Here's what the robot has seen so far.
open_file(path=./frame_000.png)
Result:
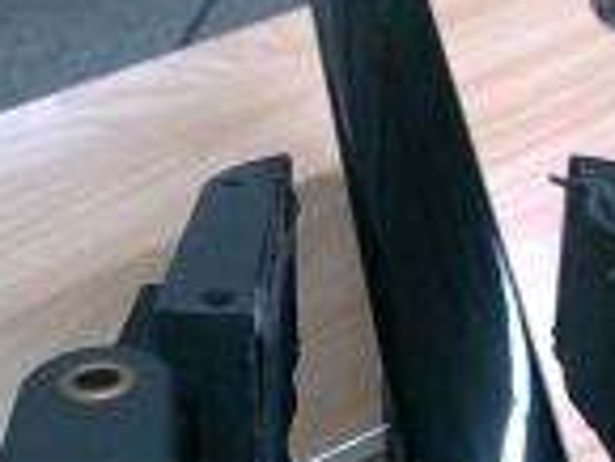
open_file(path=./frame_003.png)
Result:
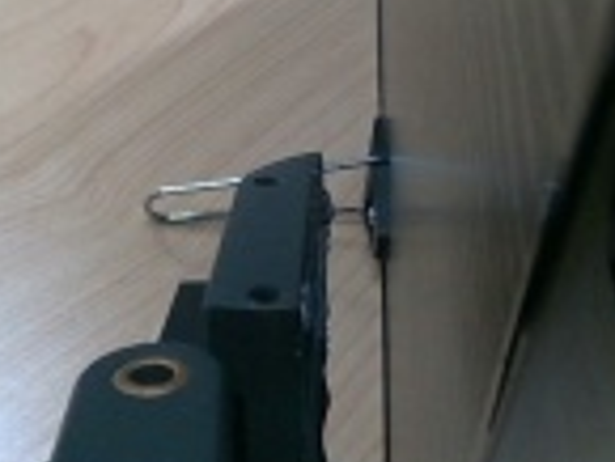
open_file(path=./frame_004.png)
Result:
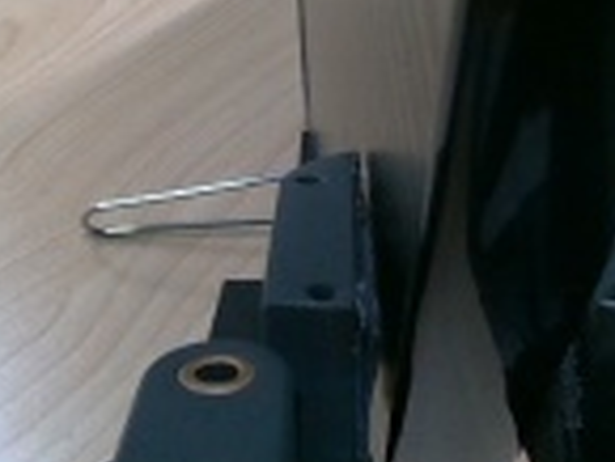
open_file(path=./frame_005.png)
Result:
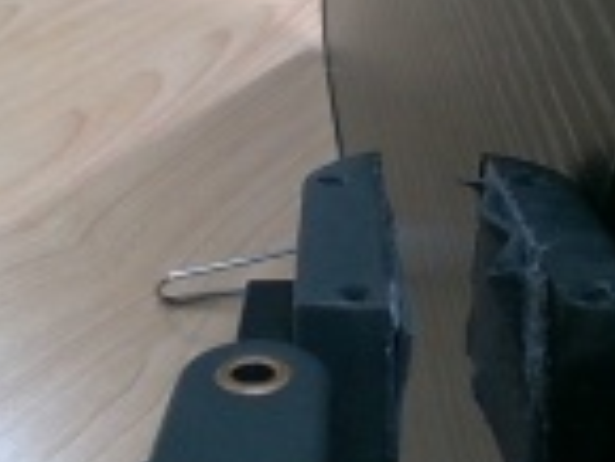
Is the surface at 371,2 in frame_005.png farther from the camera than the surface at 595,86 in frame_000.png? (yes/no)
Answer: No
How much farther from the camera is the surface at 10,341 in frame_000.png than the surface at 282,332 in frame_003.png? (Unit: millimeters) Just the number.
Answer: 294
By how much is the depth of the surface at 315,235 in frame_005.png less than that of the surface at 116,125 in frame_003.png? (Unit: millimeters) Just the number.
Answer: 200
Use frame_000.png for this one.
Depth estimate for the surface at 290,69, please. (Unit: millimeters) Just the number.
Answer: 486
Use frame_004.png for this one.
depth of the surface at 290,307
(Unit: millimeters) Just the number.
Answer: 82
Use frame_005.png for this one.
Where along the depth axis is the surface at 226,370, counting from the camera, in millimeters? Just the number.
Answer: 77
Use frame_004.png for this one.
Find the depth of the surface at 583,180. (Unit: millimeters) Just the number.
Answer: 61
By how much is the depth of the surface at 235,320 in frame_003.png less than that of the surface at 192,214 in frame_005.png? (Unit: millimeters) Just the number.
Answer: 260
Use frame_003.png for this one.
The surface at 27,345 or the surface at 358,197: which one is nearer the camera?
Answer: surface at 27,345
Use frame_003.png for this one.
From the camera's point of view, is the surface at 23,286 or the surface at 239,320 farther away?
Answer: surface at 23,286
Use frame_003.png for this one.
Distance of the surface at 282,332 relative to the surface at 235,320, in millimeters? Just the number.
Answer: 4
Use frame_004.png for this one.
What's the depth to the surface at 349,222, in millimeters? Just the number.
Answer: 97
